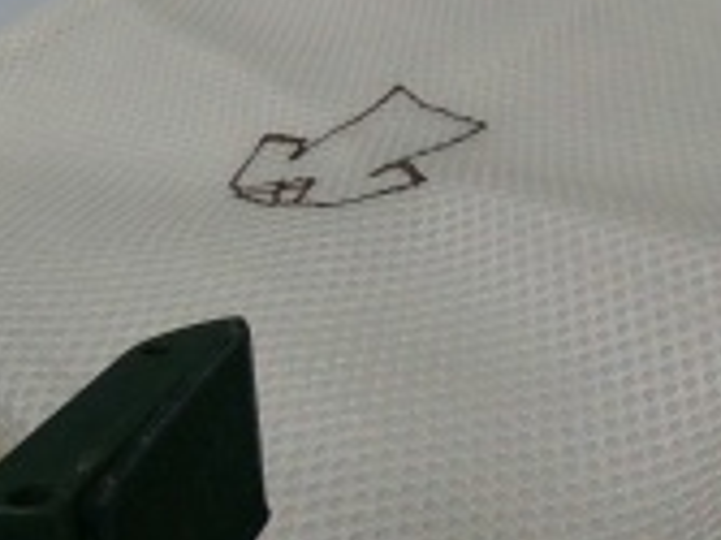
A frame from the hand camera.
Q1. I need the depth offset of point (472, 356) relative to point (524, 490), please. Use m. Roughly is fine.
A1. 0.03 m

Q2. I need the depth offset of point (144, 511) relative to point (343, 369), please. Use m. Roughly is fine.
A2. -0.12 m

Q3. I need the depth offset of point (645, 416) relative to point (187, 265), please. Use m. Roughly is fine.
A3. -0.06 m

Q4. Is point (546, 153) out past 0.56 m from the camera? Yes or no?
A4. No

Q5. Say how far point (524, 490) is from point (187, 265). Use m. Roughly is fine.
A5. 0.10 m

